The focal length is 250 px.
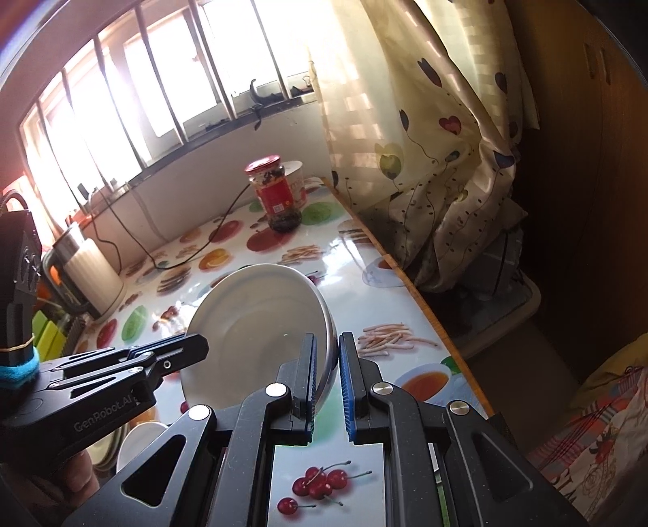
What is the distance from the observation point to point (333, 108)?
435 millimetres

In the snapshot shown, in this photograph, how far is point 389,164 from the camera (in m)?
0.43

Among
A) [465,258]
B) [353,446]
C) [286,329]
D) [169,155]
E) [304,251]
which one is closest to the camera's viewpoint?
[286,329]

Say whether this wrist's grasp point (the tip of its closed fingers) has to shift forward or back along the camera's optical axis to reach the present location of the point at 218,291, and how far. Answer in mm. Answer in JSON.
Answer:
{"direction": "forward", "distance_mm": 29}

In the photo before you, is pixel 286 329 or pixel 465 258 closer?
pixel 286 329

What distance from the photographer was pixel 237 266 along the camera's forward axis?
41.5cm

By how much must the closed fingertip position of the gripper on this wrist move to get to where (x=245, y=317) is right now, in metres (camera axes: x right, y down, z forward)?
(-0.053, -0.008, 0.030)

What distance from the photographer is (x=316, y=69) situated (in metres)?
0.39

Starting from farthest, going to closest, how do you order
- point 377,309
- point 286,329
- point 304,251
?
1. point 304,251
2. point 377,309
3. point 286,329

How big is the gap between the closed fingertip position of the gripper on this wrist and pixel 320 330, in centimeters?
0.8

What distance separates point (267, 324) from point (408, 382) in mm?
138

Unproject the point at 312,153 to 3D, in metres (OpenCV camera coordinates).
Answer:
(-0.029, -0.314, 0.589)

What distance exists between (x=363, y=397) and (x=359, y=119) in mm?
476

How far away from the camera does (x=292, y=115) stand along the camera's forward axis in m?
0.52

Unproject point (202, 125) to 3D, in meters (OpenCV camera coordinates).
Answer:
(-0.315, -0.390, 0.508)

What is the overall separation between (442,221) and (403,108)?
0.803ft

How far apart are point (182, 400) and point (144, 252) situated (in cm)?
56.9

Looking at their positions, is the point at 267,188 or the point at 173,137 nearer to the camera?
the point at 267,188

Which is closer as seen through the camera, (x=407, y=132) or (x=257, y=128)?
(x=407, y=132)

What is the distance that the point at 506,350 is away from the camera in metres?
0.58

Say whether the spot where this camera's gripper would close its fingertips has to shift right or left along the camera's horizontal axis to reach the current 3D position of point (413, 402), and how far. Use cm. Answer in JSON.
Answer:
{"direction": "right", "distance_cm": 2.8}

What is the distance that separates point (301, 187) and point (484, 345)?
0.57 m

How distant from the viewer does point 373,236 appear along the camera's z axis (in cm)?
37.4

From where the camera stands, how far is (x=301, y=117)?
0.53 metres

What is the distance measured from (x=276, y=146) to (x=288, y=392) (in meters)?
0.61

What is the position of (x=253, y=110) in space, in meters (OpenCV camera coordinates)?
(-0.170, -0.401, 0.494)

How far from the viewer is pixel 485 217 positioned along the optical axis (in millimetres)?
392
